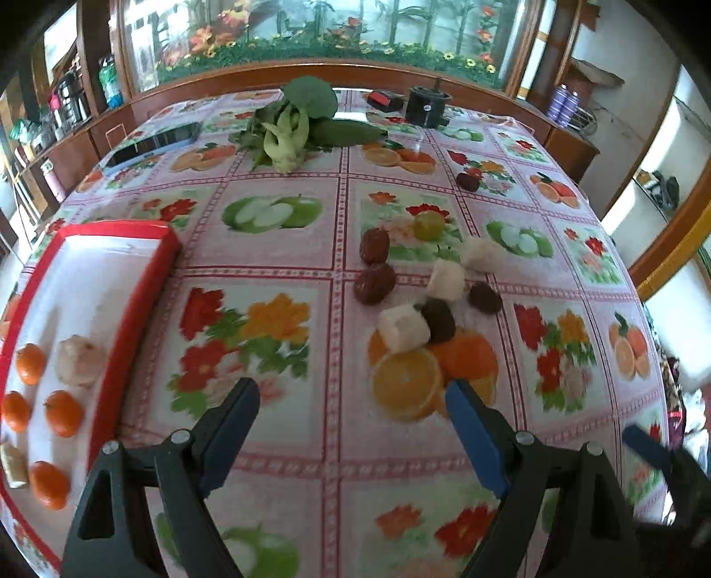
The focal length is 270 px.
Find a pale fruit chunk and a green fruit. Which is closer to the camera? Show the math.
Pale fruit chunk: at (403, 330), depth ≈ 14.6 cm
Green fruit: at (430, 223), depth ≈ 19.9 cm
Depths: 14.6 < 19.9
Answer: pale fruit chunk
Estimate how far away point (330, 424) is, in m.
0.137
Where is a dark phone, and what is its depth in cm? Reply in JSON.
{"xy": [169, 137], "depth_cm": 28.2}
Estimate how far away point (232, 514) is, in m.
0.103
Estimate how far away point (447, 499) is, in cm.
11.8
